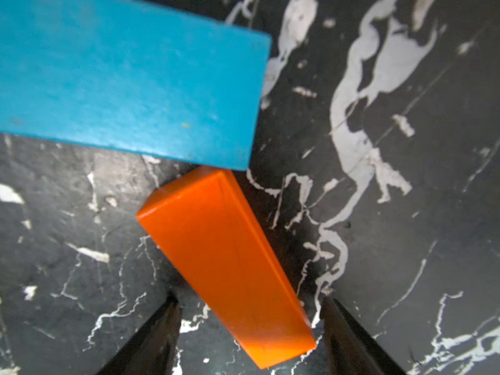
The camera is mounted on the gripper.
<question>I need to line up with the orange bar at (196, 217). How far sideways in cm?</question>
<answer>left by 1.7</answer>
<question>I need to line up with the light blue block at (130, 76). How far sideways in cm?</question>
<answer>left by 2.7</answer>
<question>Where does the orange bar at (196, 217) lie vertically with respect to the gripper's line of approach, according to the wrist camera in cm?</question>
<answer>up by 5.4</answer>
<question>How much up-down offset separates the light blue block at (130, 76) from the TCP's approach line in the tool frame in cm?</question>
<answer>up by 8.8</answer>
